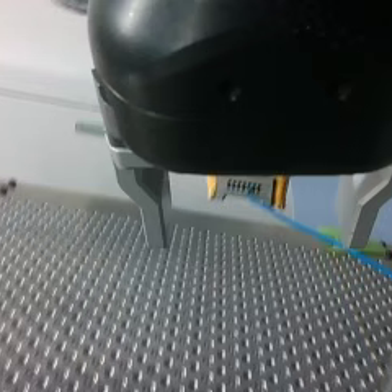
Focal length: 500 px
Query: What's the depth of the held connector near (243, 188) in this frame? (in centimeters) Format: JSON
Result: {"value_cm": 38.8}
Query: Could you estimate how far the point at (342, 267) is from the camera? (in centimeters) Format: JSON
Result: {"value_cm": 57.9}
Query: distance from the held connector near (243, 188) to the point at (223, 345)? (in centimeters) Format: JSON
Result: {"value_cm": 12.8}
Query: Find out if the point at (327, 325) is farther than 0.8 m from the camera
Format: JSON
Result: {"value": false}
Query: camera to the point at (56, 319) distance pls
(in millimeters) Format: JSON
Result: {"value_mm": 401}
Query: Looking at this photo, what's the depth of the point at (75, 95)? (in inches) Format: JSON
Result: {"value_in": 44.7}
